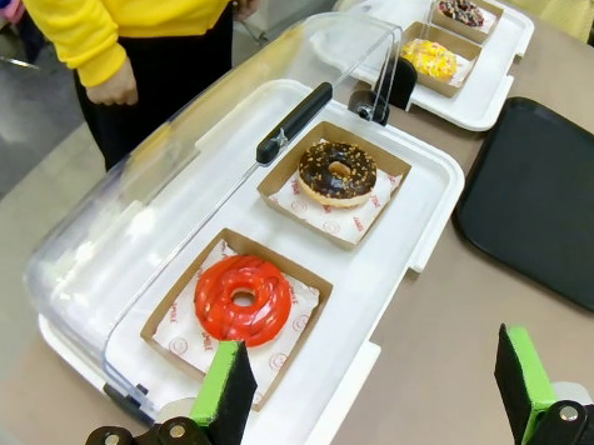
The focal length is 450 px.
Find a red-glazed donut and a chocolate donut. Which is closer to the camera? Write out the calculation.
Red-glazed donut: at (256, 323), depth ≈ 39.3 cm
Chocolate donut: at (337, 173), depth ≈ 52.4 cm
Depths: 39.3 < 52.4
Answer: red-glazed donut
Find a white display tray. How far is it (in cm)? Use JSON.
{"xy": [290, 433], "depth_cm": 36.8}
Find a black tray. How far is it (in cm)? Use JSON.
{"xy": [545, 204], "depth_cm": 59.0}
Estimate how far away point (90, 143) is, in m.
1.727
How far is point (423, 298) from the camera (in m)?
0.478
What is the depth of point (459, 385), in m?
0.423
